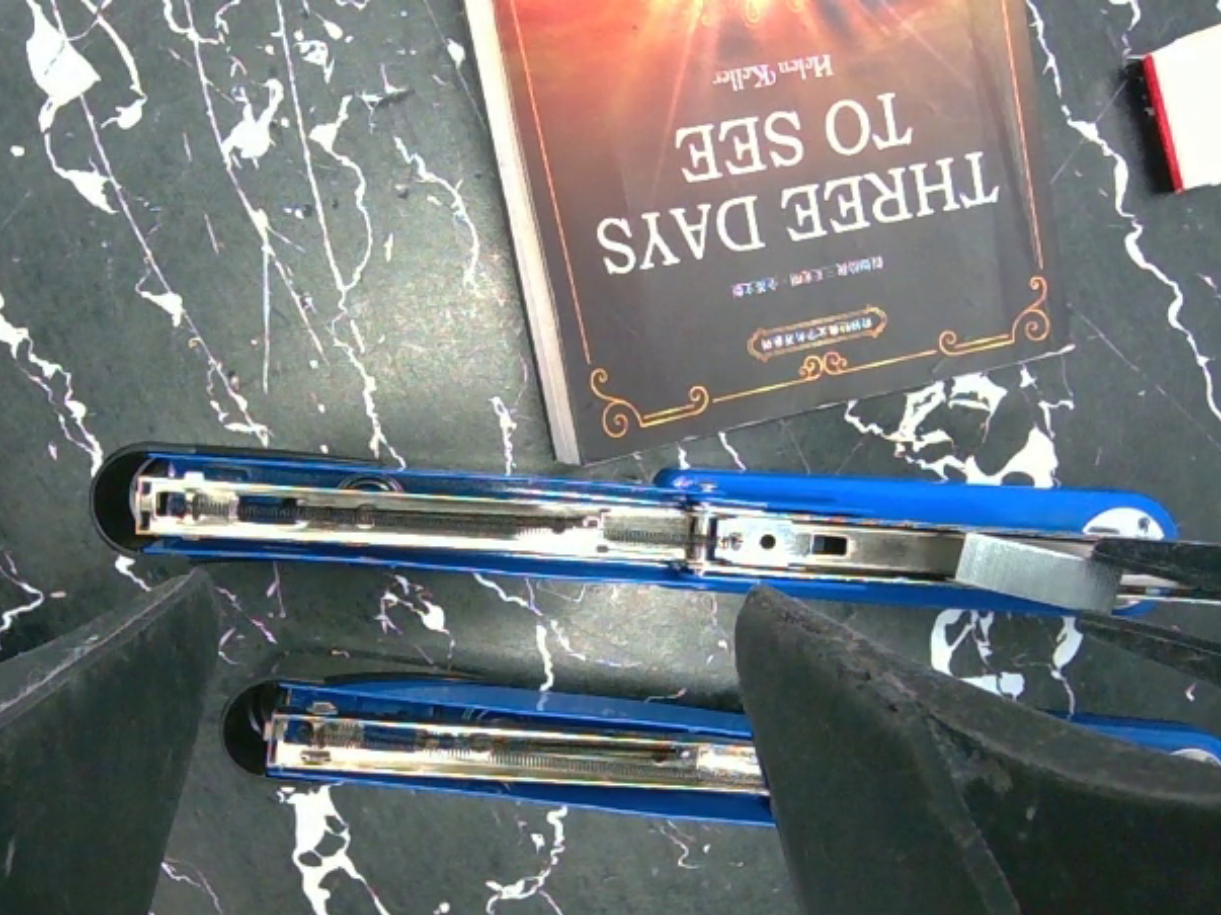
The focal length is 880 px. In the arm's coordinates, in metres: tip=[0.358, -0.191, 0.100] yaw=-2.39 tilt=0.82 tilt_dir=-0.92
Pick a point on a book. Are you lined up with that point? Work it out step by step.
Book: at (776, 187)
Going straight down, the gripper lands at: (442, 549)
Gap right in the image ≈ 0.085 m
Gap up in the image ≈ 0.092 m
Image right, in the arm's axes = (cos(yaw), sin(yaw)) = (cos(-2.39), sin(-2.39)) = (-0.731, -0.683)
Image up, in the arm's axes = (-sin(yaw), cos(yaw)) = (0.683, -0.731)
Move = gap right × image right + gap up × image up = 0.085 × (-0.731, -0.683) + 0.092 × (0.683, -0.731) = (0.001, -0.125) m
Target = tip + move = (0.358, -0.191) + (0.001, -0.125) = (0.359, -0.316) m
Distance to move = √(0.001² + (-0.125)²) = 0.125 m
Lined up (within 0.02 m)? 0.125 ≥ 0.02, so no
